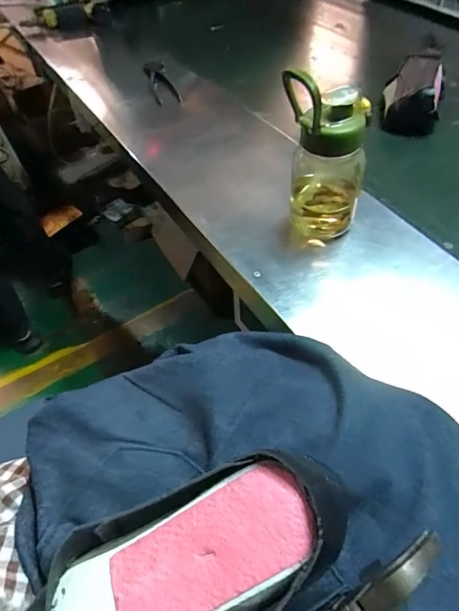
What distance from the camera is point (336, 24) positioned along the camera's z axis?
44.52 inches

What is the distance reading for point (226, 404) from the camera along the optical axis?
0.320m

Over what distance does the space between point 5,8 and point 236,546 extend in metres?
1.715

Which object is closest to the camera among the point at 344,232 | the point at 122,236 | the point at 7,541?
the point at 7,541

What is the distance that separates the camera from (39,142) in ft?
5.561

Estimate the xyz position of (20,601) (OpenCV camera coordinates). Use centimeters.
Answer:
(-14.2, 20.2, 26.8)

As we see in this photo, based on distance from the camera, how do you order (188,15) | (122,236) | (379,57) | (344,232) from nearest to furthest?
(344,232)
(379,57)
(188,15)
(122,236)

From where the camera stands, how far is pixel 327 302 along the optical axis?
19.38 inches

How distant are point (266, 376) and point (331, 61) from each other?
1118 millimetres

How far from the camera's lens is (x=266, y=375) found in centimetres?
33.9

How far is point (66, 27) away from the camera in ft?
3.599

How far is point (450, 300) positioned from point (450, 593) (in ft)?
1.064

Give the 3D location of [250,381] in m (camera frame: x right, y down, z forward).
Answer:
(0.018, 0.064, 0.333)

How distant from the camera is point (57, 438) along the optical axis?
31.5 centimetres

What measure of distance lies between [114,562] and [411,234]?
0.498 m

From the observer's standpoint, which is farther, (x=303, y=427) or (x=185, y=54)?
(x=185, y=54)

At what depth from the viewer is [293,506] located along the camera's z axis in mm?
204

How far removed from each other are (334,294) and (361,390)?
0.655ft

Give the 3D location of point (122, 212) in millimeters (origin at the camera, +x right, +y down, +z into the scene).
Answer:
(-438, -382, 1663)

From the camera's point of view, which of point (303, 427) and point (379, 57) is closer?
point (303, 427)

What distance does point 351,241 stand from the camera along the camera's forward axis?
546mm

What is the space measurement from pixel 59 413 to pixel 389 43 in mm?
1055

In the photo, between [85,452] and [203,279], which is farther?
[203,279]
